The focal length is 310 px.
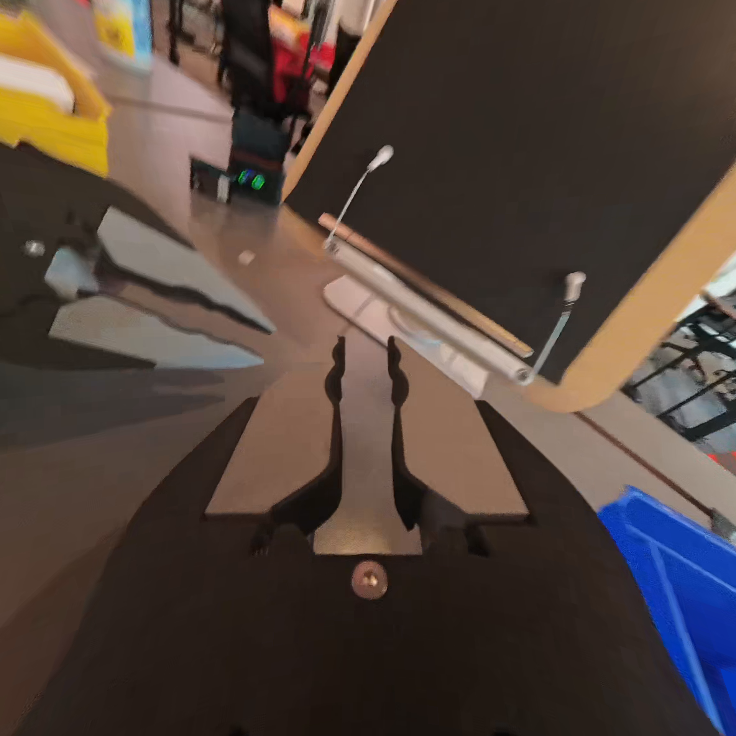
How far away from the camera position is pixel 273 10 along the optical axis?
90.12 inches

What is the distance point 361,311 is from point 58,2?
106.3cm

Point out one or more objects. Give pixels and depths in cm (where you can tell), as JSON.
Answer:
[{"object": "blue bin", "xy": [677, 577]}, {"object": "yellow bin", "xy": [48, 111], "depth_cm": 21.7}]

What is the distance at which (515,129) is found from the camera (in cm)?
24.8

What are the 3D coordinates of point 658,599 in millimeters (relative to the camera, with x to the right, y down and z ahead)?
(138, 110, 147)

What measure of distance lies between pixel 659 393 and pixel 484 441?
3821 millimetres

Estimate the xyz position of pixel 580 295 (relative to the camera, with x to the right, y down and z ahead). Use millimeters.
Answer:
(175, -60, 255)

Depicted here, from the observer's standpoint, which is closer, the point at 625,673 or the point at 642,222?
the point at 625,673

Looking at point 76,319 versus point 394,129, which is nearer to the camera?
point 76,319

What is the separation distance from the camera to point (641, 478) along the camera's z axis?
0.394 metres

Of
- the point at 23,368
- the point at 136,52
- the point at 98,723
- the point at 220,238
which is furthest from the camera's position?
the point at 136,52

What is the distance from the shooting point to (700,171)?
0.768 feet

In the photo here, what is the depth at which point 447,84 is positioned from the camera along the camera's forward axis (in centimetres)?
25.0

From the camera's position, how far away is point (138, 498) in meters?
0.172

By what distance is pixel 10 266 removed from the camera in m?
0.123

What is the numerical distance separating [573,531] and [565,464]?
13.73 inches

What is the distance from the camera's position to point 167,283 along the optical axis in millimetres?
162

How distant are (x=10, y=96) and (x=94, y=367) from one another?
21.6cm
